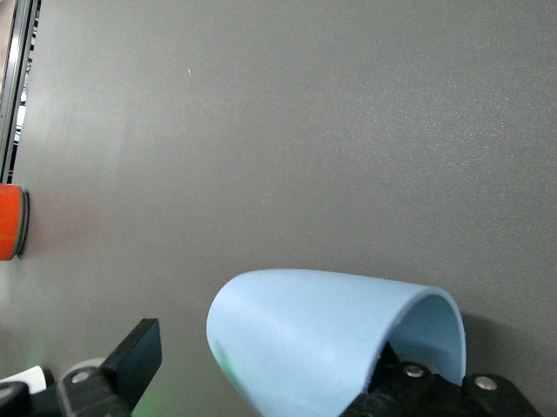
TCP correction for the cup near (321, 330): 0.9 inches right, then 1.1 inches up.
